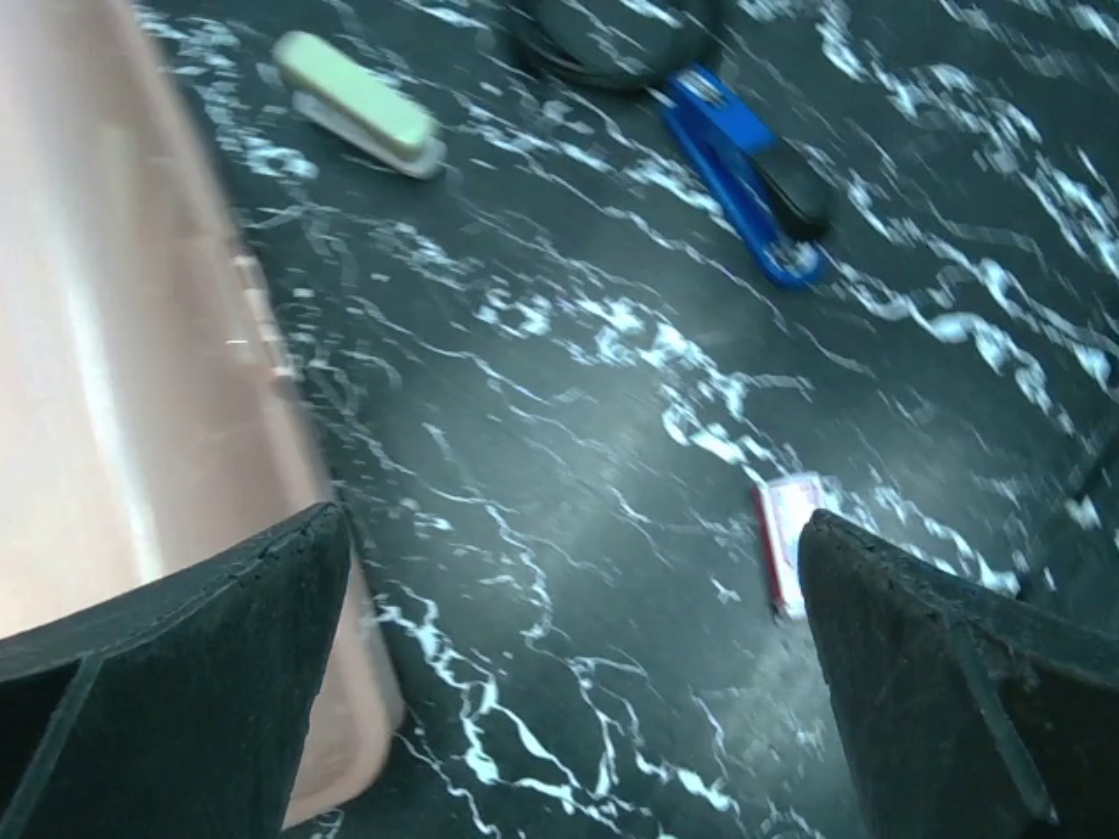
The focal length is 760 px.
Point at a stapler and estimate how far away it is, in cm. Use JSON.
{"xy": [768, 187], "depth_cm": 43.1}
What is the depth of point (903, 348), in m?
0.46
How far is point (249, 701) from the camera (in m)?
0.10
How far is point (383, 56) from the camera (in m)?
0.52
